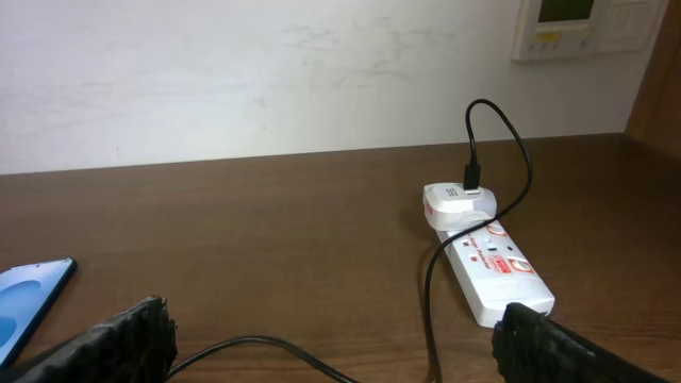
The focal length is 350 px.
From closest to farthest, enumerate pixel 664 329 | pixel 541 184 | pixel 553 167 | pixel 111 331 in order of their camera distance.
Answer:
pixel 111 331, pixel 664 329, pixel 541 184, pixel 553 167

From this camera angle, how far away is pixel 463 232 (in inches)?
13.79

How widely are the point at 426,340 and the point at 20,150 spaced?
2.392ft

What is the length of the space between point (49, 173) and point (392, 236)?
2.033ft

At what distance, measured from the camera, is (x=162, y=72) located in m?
0.548

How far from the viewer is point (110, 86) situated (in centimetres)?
55.5

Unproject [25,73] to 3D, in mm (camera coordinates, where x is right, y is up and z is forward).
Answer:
(-492, 184, 539)

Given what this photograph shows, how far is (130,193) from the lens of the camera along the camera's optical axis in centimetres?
52.9

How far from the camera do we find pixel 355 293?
12.88 inches

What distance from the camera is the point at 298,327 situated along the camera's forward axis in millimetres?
298

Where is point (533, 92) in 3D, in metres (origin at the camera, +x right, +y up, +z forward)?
(0.338, 0.170, 0.592)

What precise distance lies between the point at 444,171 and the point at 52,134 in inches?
26.02

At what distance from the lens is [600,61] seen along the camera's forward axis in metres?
0.572

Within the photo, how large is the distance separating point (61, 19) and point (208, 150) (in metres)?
0.277

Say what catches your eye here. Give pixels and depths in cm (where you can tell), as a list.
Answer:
- cable (264, 339)
- socket (492, 265): 31.2 cm
- wall panel (580, 26): 53.4 cm

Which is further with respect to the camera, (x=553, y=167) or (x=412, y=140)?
(x=412, y=140)

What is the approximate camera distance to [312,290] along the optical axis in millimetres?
333

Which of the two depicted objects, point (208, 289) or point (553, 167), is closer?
point (208, 289)
